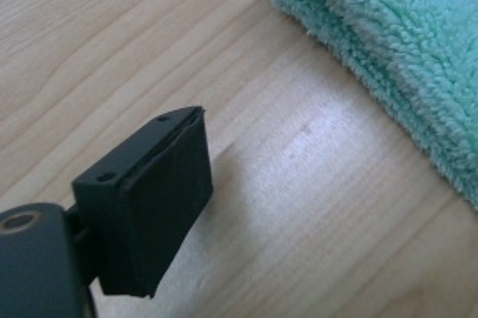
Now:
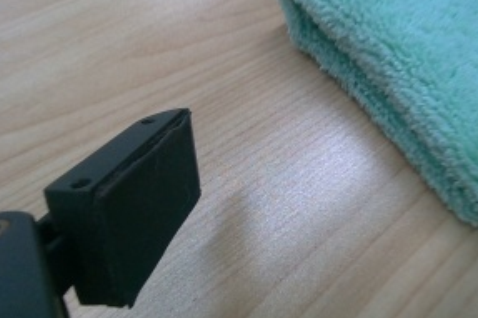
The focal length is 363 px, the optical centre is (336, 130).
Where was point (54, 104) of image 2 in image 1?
out of view
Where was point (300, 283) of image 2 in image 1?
[130, 24]
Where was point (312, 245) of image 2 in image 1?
out of view
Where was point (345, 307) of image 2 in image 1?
[168, 37]
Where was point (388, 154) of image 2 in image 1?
moved
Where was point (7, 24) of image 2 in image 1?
out of view
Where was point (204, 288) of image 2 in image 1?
[42, 33]
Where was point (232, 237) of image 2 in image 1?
out of view
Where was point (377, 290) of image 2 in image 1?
[198, 24]
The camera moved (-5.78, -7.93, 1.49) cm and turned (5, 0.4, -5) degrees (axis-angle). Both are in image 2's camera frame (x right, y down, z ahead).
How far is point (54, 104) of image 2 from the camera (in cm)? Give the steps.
Same point in image 1: out of view, so can't triangulate
Depth by eye ≈ 13.4 cm
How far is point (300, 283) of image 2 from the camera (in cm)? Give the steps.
Same point in image 1: (130, 24)
Lens distortion: small
Without the rotation = (130, 24) rotated by (-5, -0.4, 5) degrees = (140, 40)
Parallax in y = 40 - 283 = -243 px
Pixels from centre = 40 - 130 = -90 px
Depth = (focal length · move down - pixels from centre · move ahead) / parallax = (363 · (-7.93) - (-90) · 1.49) / (-243) = (-2878.59 - (-134.1)) / (-243) = -2744.49 / (-243) = 11.3 cm
